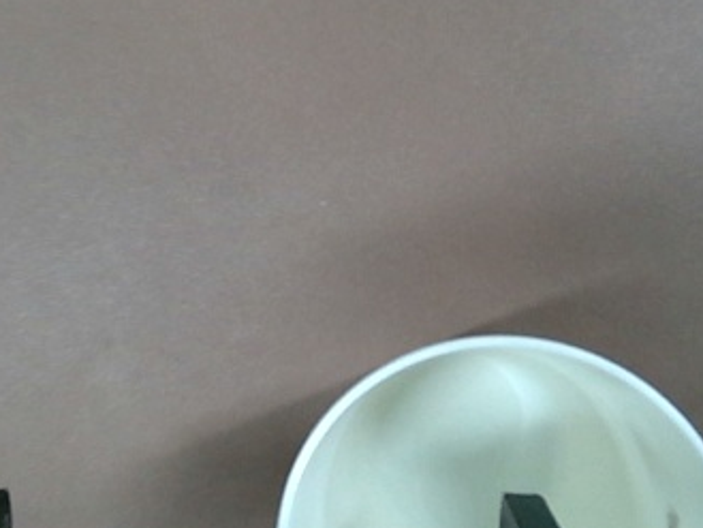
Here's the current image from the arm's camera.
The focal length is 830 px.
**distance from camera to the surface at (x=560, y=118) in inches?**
Looks like 8.8 inches.

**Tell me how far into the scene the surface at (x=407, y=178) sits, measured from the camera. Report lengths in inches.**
Depth: 8.8 inches.

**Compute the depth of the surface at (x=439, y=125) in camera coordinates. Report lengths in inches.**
I'd say 8.8 inches.

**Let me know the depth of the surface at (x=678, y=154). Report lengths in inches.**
8.7 inches.

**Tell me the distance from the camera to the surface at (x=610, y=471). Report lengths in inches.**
The surface at (x=610, y=471) sits about 8.1 inches away.

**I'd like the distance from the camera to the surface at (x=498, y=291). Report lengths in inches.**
The surface at (x=498, y=291) sits about 8.8 inches away.

